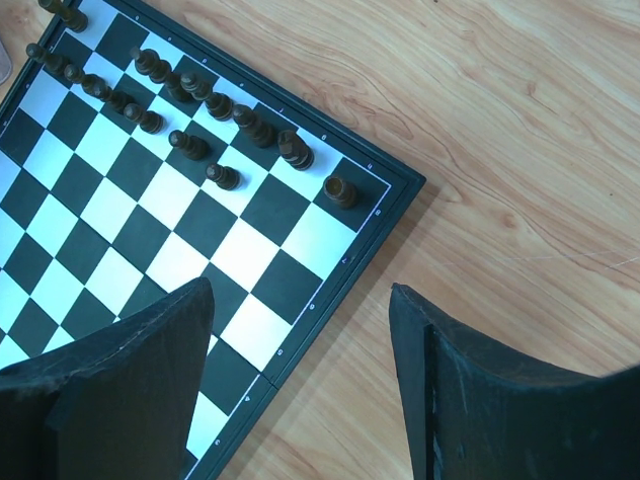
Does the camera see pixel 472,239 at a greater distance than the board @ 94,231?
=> No.
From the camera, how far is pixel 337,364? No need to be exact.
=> Around 28cm.
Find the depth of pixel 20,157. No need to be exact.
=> Around 34cm.
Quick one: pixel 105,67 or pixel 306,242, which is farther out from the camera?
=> Pixel 105,67.
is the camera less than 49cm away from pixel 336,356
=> Yes.
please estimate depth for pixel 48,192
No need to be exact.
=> Around 33cm.
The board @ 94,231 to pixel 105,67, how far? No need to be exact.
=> Around 12cm.
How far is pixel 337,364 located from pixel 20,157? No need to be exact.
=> Around 29cm.
